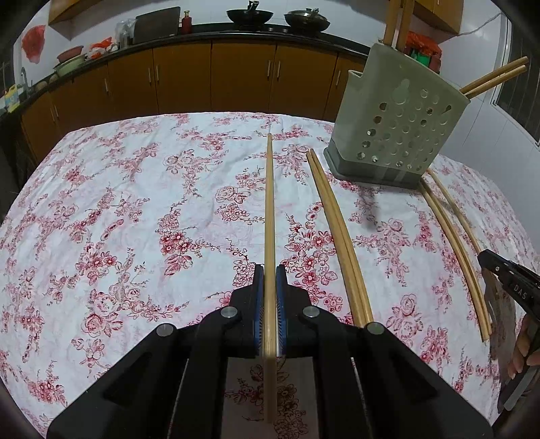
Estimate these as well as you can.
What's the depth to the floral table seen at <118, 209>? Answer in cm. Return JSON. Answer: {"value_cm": 14.8}
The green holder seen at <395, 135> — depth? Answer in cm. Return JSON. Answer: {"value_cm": 16.5}
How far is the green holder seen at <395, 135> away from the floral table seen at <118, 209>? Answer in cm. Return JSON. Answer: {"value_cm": 26.6}
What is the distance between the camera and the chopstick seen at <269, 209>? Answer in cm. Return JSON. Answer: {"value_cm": 16.3}
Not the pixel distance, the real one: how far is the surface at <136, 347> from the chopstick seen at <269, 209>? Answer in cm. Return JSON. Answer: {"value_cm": 13.2}
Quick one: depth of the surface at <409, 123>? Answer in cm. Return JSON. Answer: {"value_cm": 15.1}
